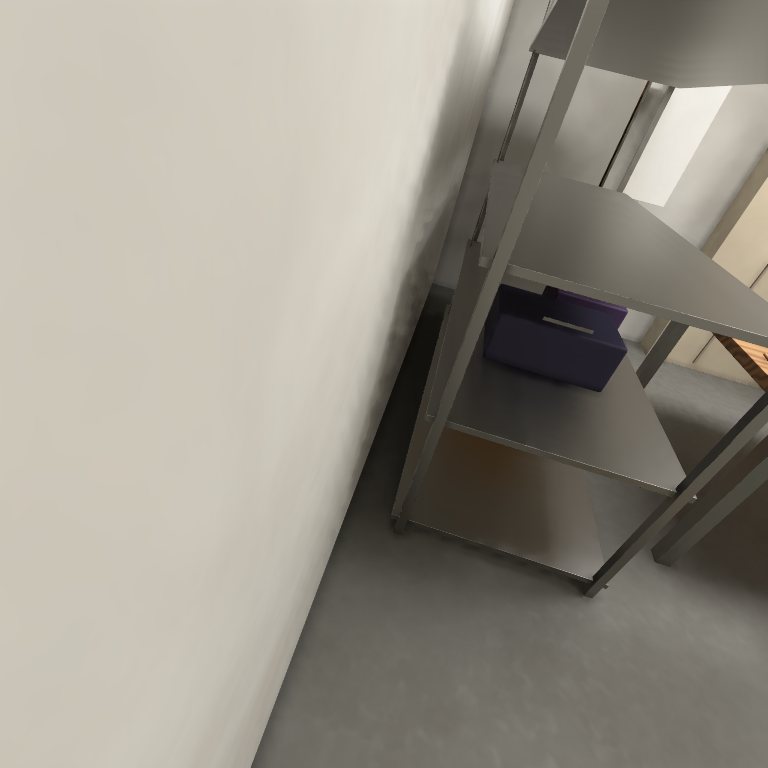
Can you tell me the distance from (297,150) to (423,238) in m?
1.011

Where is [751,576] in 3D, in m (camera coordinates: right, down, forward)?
(1.403, 0.735, 1.619)

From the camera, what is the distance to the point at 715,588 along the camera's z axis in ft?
5.052

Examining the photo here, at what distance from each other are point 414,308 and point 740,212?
2.164 m

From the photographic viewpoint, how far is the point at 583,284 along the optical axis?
2.900 ft

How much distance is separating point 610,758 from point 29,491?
146.7 centimetres

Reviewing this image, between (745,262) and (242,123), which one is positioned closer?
(242,123)

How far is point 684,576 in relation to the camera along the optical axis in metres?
1.554

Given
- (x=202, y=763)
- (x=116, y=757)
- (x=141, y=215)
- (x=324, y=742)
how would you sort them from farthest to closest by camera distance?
(x=324, y=742) → (x=202, y=763) → (x=116, y=757) → (x=141, y=215)

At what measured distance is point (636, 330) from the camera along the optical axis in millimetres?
3154

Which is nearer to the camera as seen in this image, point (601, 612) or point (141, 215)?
point (141, 215)

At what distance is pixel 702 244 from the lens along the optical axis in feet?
9.048

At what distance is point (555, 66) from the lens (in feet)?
8.004

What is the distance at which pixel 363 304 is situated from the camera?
55.2 cm

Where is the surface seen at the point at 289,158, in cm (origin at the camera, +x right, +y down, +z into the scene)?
(-4.7, -11.3, 21.3)

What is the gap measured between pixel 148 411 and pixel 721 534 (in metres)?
2.277

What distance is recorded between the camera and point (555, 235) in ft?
3.885

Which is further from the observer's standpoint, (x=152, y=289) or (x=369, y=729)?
(x=369, y=729)

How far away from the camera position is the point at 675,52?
1238mm

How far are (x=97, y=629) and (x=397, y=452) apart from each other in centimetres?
161.0

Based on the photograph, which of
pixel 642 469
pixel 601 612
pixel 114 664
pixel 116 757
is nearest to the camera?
pixel 114 664

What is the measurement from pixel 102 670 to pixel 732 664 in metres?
1.822

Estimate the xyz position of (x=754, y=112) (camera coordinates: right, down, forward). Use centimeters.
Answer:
(205.9, -150.9, 235.6)
